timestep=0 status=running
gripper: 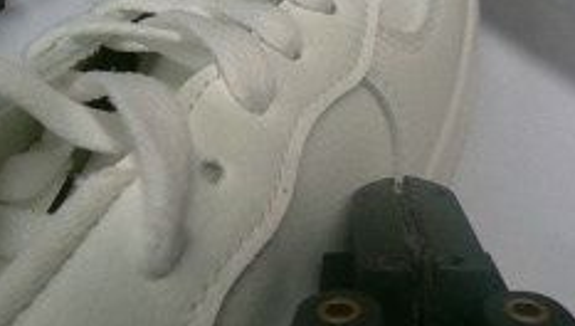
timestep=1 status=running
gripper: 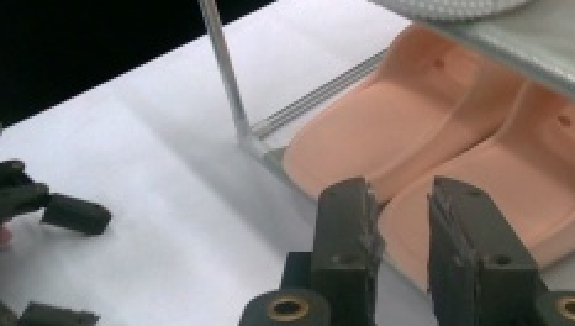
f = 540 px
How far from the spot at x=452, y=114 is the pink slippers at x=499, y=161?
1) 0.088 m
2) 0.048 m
2

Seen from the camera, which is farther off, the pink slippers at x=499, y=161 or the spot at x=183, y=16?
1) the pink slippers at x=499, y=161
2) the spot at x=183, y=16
2

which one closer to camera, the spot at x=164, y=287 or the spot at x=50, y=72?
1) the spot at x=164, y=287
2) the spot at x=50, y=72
1

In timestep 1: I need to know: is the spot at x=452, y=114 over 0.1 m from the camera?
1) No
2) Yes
2

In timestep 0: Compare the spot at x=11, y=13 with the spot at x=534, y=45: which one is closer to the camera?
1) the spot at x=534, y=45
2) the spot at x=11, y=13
1

